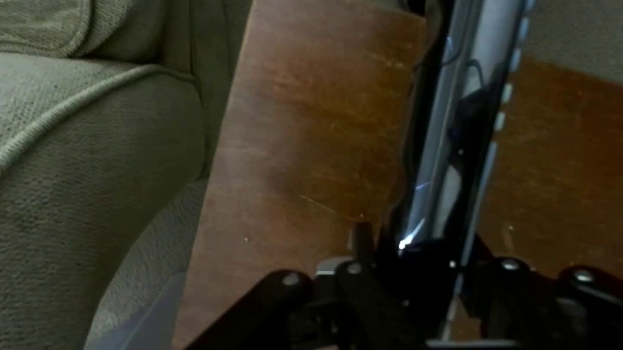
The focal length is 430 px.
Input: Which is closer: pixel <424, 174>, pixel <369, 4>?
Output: pixel <424, 174>
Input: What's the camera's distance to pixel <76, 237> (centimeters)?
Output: 26.2 cm
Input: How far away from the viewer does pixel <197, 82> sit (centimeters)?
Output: 58.9 cm
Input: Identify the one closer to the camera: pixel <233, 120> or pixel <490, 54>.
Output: pixel <490, 54>
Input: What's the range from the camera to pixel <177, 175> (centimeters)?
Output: 43.6 cm
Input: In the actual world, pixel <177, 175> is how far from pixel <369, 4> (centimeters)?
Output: 29.1 cm
